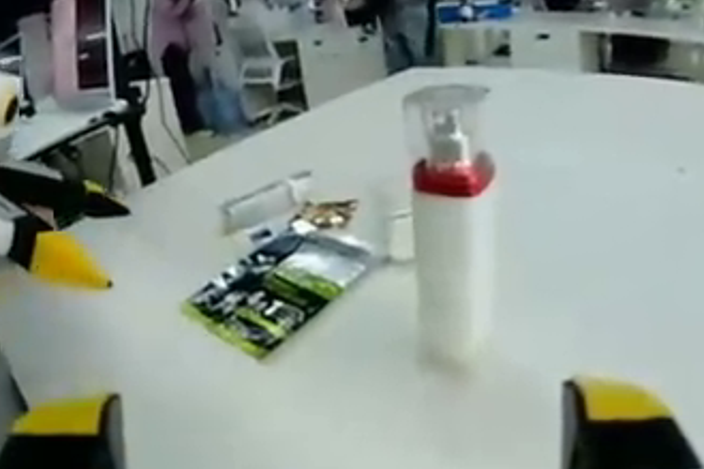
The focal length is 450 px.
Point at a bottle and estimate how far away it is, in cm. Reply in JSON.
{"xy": [456, 170], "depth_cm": 21.3}
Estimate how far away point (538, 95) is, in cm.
80.9
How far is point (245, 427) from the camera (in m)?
0.239
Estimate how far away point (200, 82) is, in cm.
367.5
